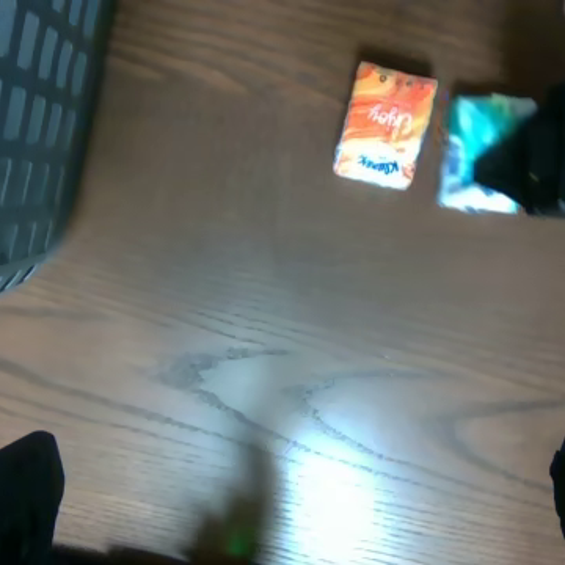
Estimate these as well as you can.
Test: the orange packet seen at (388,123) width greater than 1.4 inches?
yes
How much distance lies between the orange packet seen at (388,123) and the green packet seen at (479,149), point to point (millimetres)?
62 millimetres
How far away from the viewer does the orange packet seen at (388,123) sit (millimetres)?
336 millimetres
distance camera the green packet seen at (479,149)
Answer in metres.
0.335 metres
